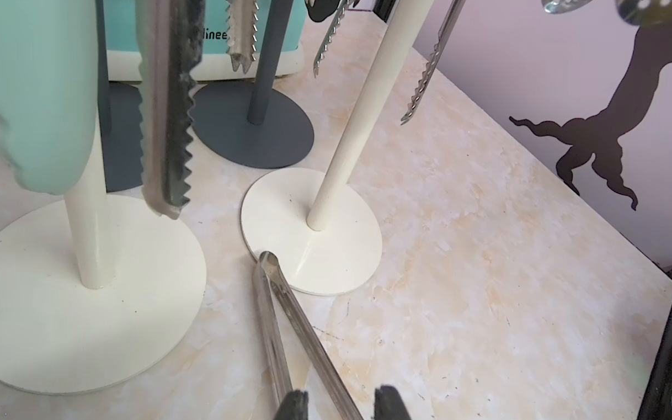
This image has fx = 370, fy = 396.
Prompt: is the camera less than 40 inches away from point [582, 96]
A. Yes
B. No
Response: A

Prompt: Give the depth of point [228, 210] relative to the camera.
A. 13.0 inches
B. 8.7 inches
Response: A

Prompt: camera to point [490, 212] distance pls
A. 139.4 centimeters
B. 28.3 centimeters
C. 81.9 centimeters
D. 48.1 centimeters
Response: D

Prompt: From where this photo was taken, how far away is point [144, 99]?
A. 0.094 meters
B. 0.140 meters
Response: A

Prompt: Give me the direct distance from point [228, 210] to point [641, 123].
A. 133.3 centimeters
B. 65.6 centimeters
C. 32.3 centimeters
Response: B

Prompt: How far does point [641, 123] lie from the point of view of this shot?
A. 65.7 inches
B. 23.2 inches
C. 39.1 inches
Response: B

